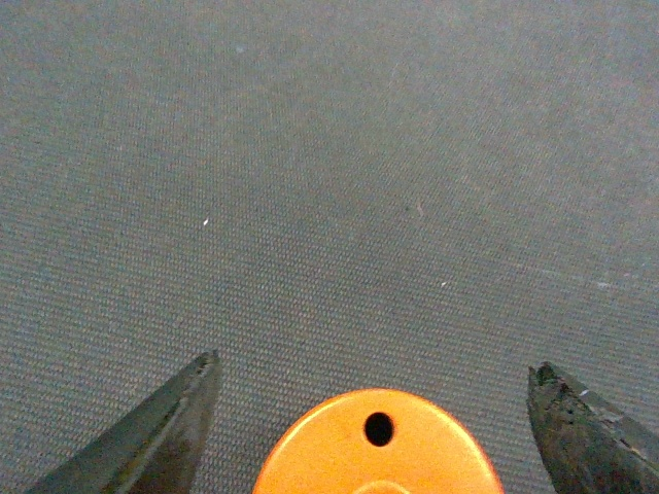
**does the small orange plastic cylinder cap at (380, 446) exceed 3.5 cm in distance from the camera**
yes

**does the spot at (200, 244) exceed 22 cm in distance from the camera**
no

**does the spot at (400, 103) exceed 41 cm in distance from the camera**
no

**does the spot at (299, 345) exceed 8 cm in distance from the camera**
yes

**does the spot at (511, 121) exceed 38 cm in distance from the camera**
no

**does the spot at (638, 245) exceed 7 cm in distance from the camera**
yes

